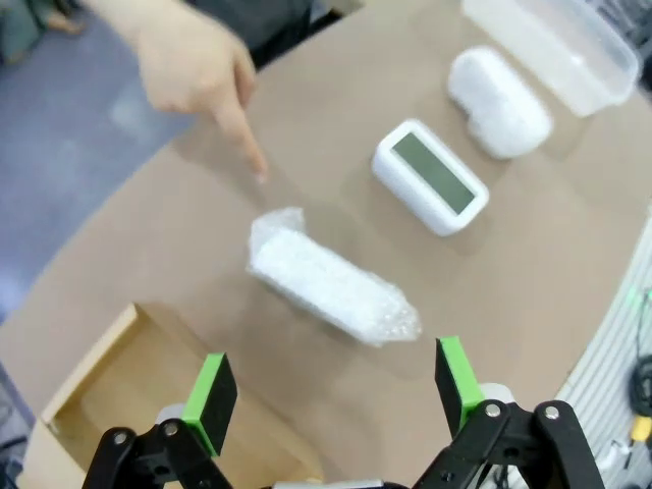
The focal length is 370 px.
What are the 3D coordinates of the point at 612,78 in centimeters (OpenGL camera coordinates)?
(52.0, 31.6, -48.2)

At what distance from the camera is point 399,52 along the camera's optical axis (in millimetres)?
493

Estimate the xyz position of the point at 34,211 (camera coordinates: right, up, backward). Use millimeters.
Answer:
(-1311, 175, -1265)

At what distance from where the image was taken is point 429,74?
0.489 metres

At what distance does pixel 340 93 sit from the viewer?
0.469 meters

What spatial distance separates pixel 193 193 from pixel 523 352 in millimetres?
462

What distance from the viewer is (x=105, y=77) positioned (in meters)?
1.411

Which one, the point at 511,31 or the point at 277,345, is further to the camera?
the point at 511,31

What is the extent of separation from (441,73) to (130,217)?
0.475 metres

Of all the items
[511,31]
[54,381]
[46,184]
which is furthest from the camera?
[46,184]

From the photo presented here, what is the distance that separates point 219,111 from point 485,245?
350 millimetres

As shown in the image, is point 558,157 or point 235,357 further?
point 558,157

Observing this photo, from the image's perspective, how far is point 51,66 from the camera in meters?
1.402

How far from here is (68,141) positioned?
52.72 inches

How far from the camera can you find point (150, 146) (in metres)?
1.367

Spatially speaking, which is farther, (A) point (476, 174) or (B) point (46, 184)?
(B) point (46, 184)

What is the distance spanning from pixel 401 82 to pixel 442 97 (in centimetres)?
6.2

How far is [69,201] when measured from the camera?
1.290 meters

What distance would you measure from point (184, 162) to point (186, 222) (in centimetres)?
7.9

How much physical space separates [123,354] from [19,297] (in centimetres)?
136.2

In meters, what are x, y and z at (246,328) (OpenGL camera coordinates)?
(-0.093, -0.087, -0.400)

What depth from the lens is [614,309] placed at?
0.593 m

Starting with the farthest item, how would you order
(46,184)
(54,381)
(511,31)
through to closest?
(46,184), (511,31), (54,381)
